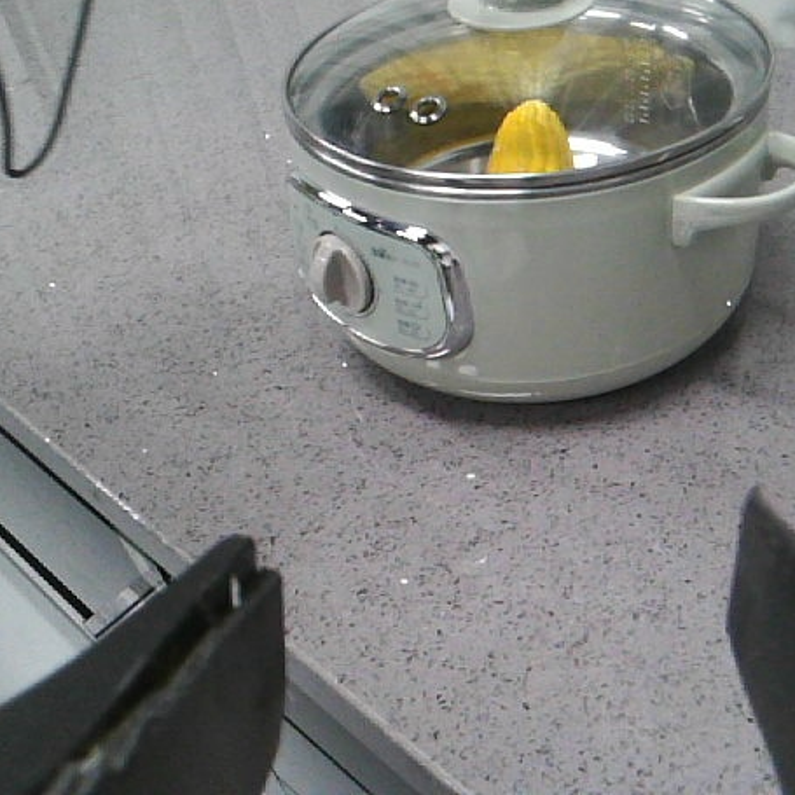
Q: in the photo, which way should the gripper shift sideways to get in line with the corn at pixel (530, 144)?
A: Right.
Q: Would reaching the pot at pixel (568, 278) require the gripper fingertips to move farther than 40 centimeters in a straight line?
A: No.
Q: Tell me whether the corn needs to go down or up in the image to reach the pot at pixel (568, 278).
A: Down.
